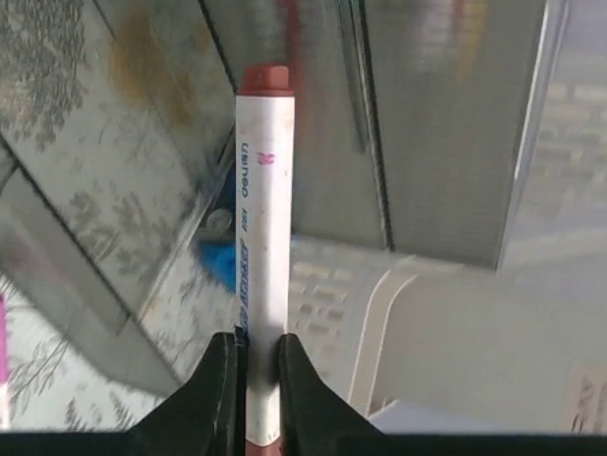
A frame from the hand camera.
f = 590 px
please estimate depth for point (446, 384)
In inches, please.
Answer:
It's about 17.5 inches away.
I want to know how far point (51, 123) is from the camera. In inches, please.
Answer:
That's 8.3 inches.
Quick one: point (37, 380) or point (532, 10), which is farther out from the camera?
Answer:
Point (37, 380) is further away.
